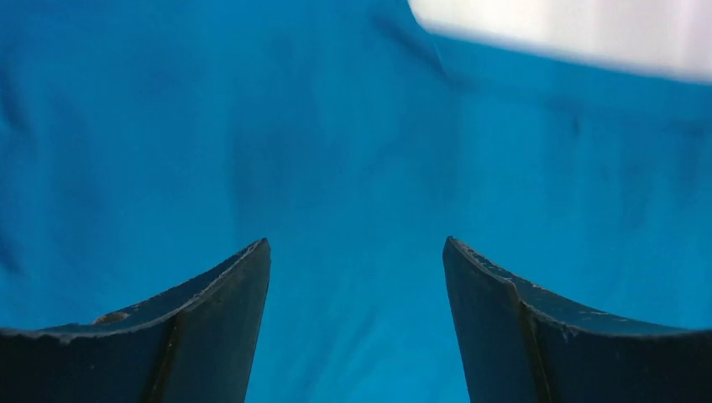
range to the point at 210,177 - 20.2 cm
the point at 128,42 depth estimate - 18.2 cm
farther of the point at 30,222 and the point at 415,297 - the point at 415,297
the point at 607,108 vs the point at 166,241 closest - the point at 166,241
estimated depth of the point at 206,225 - 20.5 cm
